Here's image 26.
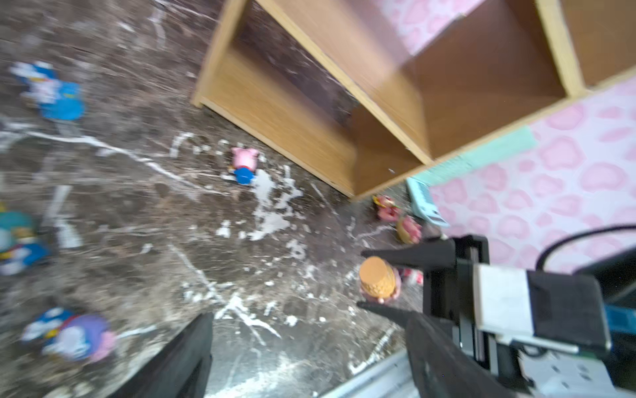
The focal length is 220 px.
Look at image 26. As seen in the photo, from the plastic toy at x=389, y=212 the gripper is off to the left.
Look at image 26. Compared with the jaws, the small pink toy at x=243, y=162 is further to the left in the image.
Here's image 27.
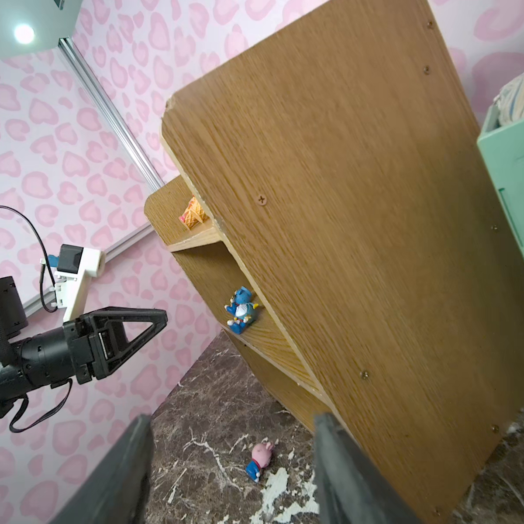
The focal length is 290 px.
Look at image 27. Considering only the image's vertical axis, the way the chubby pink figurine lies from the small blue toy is down.
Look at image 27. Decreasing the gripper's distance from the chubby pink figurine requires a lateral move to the right.
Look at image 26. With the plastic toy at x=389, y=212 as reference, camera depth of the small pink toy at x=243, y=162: closer.
